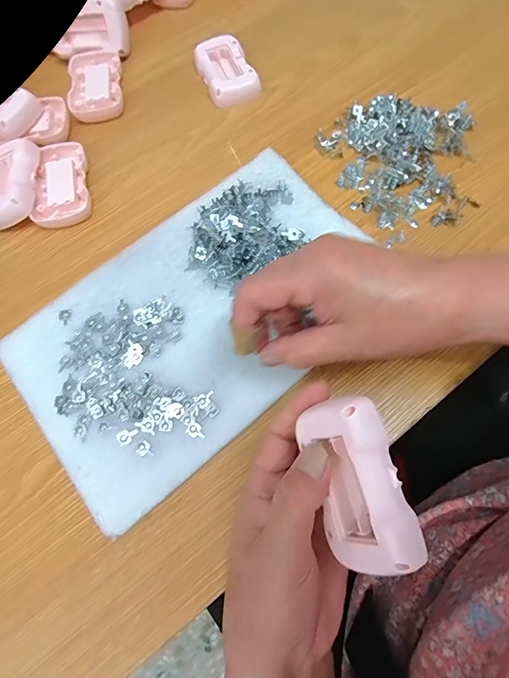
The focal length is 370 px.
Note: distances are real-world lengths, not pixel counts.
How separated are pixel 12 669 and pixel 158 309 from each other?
26.6 centimetres

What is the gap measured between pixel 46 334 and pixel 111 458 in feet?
0.389

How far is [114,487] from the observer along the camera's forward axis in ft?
0.869

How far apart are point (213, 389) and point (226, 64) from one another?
1.184 feet

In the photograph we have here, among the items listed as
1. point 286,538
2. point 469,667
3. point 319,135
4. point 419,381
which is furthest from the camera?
point 319,135

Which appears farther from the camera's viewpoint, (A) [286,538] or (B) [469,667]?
(B) [469,667]

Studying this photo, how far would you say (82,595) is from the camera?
0.251 m

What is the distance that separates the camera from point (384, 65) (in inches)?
16.37

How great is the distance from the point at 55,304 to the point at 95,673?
0.872ft

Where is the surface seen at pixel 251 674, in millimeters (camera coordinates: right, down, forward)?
(-2, 172, 190)

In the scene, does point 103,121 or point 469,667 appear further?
point 103,121

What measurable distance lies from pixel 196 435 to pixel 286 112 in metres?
0.340

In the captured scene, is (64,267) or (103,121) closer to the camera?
(64,267)

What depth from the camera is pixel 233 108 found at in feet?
1.285

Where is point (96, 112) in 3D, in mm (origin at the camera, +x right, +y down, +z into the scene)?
(-166, -238, 390)

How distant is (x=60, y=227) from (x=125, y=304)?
11.2 cm

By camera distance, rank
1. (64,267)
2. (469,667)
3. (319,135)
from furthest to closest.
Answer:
(319,135), (64,267), (469,667)

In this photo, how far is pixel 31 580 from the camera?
0.254 metres

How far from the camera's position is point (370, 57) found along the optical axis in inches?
16.39

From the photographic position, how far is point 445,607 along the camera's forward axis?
0.250m

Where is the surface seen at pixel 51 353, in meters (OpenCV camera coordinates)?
(-0.164, 0.011, 0.300)

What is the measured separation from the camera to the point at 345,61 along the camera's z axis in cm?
41.8

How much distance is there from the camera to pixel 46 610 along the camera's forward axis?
25.1 centimetres
